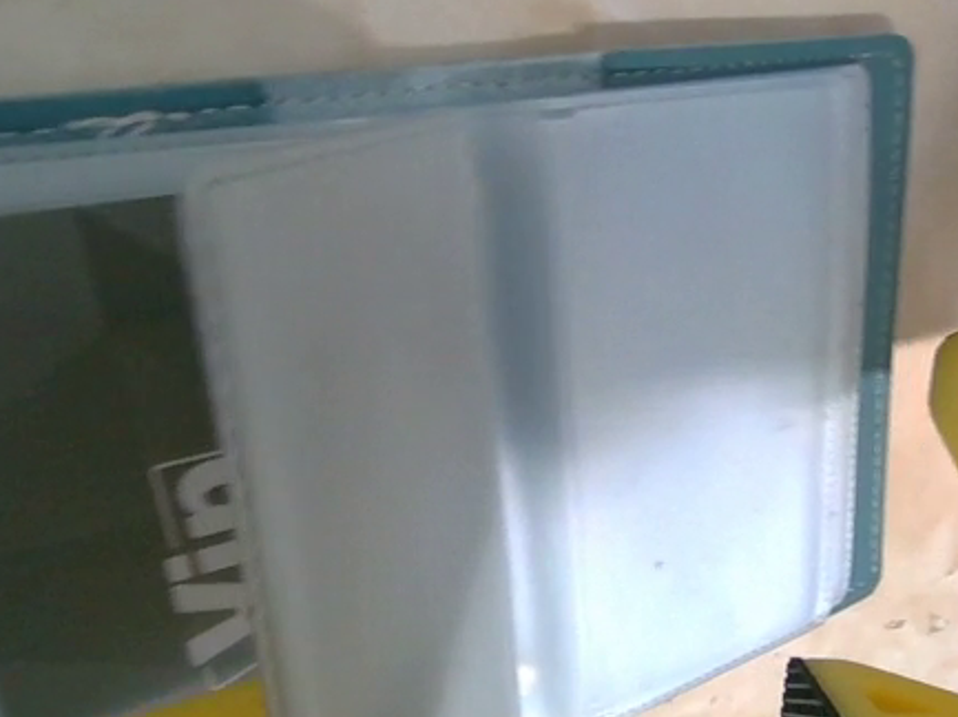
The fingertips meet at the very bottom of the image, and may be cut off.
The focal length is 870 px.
Question: In image terms, is the grey lettered card at x=54, y=417 left of the end effector?
Answer: yes

